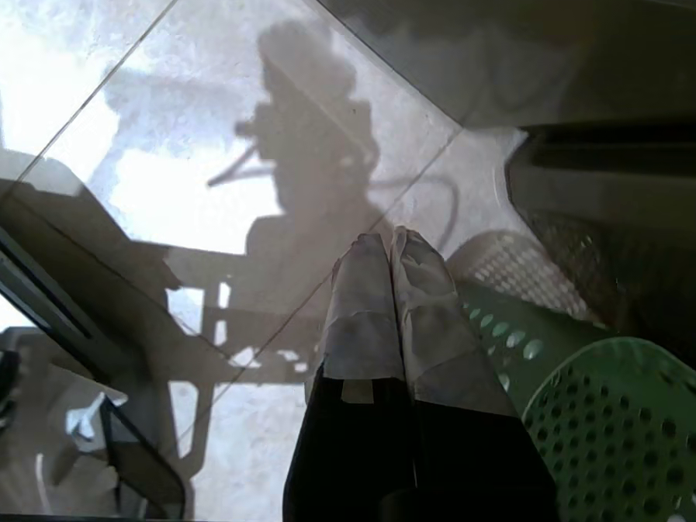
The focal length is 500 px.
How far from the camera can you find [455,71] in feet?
1.614

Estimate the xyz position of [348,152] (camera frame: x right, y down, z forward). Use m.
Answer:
(0.001, -0.133, 0.615)

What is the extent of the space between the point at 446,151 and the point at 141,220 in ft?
1.253

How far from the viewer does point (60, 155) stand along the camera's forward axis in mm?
551

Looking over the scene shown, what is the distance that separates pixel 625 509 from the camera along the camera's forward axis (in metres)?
0.524

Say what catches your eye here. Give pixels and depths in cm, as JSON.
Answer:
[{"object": "green laundry basket", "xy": [631, 420], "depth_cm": 56.7}]

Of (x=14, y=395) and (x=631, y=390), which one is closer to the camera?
(x=14, y=395)

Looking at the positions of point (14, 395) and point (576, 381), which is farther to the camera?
point (576, 381)

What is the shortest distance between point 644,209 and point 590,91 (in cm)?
13.0

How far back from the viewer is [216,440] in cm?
66.7

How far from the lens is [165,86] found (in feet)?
1.833

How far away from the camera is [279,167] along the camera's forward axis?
1.975ft

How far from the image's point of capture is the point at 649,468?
0.523 m

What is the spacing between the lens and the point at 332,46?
58.6cm

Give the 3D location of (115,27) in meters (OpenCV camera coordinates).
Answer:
(-0.250, -0.251, 0.536)

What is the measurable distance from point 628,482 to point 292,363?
16.23 inches

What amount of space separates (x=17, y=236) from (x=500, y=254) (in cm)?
59.5
